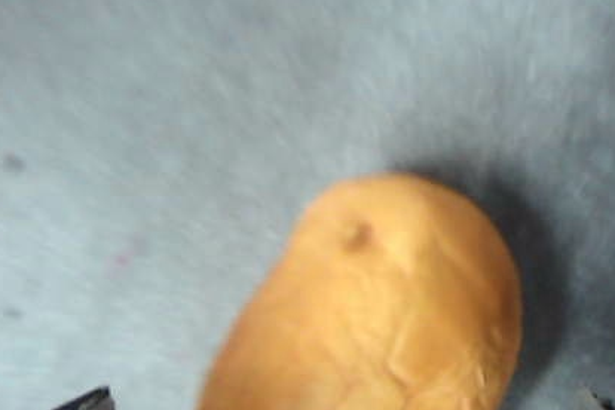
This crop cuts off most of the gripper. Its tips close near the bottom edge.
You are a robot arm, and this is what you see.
The straight-line distance between the gripper tips and the potato near 352,394 is 1.9 centimeters.
